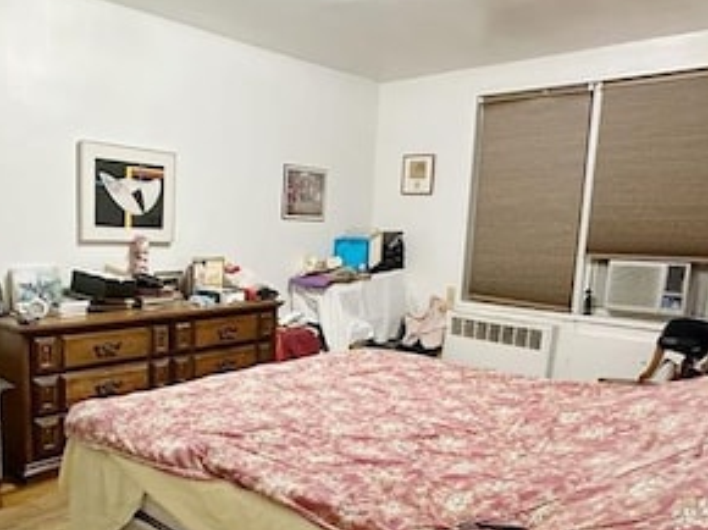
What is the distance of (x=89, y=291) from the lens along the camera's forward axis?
10.6 feet

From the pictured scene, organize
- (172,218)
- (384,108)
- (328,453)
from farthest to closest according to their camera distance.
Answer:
(384,108)
(172,218)
(328,453)

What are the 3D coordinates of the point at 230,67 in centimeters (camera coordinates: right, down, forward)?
(-88, -132, 423)

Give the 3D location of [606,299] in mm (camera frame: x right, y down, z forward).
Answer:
(1633, 265, 4571)

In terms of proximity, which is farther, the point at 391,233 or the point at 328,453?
the point at 391,233

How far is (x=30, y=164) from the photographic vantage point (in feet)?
10.3

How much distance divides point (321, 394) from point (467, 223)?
2973mm

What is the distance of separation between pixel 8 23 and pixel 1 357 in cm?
172

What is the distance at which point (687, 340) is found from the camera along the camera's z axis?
3.96 metres

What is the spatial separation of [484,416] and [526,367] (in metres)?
2.50

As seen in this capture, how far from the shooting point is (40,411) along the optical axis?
2789 mm

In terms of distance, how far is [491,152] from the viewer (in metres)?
5.01

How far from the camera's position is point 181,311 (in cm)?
348

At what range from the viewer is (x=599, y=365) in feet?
14.7

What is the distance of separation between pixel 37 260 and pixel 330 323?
220 cm

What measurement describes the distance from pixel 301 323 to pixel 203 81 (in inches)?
71.3

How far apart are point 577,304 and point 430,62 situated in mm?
2039

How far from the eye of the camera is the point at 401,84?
541 centimetres

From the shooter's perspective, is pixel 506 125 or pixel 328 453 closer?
pixel 328 453

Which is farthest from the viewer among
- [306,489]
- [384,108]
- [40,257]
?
[384,108]

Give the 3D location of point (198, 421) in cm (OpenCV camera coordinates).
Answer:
(-51, 51, 191)

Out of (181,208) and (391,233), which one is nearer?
(181,208)

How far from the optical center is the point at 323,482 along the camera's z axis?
1546mm
